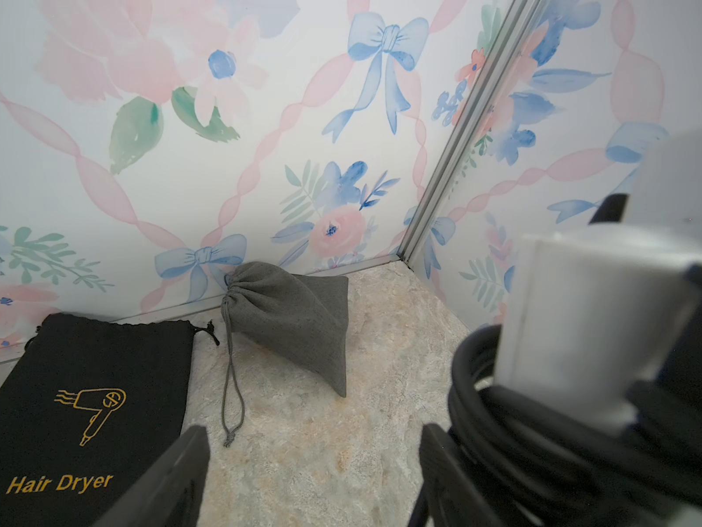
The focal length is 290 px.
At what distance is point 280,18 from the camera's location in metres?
0.331

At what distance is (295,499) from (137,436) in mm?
194

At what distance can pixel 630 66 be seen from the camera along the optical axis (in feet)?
1.470

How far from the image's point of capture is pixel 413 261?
802mm

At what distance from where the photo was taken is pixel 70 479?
0.867ft

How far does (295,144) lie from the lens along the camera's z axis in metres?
0.435

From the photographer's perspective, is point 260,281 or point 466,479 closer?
point 466,479

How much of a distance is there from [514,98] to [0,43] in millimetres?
682

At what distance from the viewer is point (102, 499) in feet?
0.863

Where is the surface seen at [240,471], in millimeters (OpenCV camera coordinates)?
(-130, 227, 327)

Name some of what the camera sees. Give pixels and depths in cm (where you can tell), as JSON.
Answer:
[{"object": "grey pouch", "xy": [295, 319], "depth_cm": 40.7}, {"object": "black pouch", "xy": [85, 411], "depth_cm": 30.8}, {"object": "coiled black cord", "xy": [518, 434]}]

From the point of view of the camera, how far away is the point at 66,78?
0.824 feet

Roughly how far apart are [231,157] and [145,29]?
147 mm

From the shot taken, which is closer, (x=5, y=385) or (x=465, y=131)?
(x=5, y=385)

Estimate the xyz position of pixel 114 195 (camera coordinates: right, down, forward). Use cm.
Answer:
(-28.7, -7.7, 32.8)

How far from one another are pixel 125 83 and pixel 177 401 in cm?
34.1

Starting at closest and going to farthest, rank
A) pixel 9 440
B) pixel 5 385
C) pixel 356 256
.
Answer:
pixel 9 440
pixel 5 385
pixel 356 256

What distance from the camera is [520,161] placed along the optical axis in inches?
22.60
